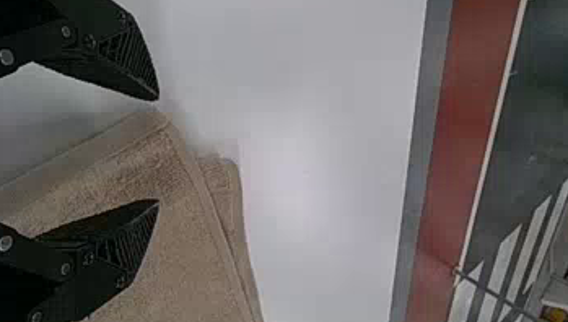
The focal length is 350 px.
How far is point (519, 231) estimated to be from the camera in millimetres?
4323

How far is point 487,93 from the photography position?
7.952 ft

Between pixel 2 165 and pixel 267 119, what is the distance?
0.181m

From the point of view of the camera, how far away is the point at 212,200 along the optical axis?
0.274m

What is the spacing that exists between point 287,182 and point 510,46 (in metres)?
2.701

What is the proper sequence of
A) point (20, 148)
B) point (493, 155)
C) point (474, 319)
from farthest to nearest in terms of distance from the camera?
1. point (474, 319)
2. point (493, 155)
3. point (20, 148)

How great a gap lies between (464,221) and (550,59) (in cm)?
158.5

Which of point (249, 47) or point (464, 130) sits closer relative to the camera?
point (249, 47)

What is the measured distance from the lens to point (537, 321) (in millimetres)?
2814

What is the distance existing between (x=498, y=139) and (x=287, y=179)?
3062mm

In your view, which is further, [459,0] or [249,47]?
[459,0]

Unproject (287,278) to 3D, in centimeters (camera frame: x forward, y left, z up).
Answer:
(39.4, -0.4, -13.0)

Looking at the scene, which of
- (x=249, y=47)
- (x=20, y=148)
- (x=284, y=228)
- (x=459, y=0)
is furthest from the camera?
(x=459, y=0)

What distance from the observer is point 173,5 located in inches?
8.63

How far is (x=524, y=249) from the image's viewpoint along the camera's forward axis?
4820mm

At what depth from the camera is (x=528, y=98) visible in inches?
116.81

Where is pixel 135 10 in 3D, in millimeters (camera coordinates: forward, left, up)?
(207, 89, 91)

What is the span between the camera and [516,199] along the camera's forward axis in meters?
3.768

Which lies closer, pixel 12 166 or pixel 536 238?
pixel 12 166

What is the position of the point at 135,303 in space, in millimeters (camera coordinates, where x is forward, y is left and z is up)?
(265, 111, -106)

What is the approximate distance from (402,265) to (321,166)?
8.029 ft

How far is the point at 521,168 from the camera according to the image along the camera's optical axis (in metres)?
3.511

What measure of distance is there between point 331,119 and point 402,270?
251.8 cm
